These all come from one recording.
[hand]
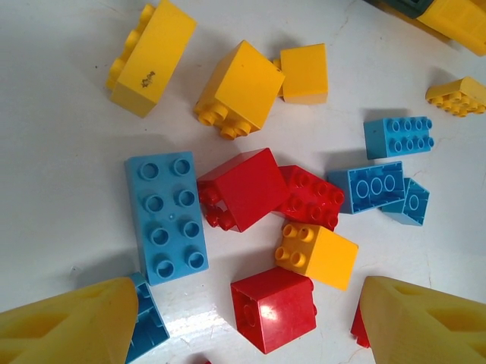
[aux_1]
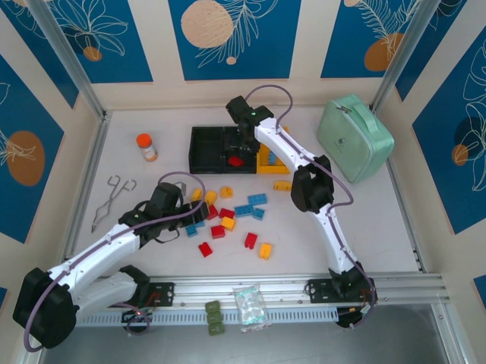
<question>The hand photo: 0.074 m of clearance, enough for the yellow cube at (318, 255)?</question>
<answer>Yes.</answer>
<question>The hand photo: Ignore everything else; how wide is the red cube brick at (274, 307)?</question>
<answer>0.049 m.</answer>
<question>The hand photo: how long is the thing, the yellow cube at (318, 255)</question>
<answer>0.049 m.</answer>
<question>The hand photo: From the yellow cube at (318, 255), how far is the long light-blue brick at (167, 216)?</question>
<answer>0.093 m.</answer>
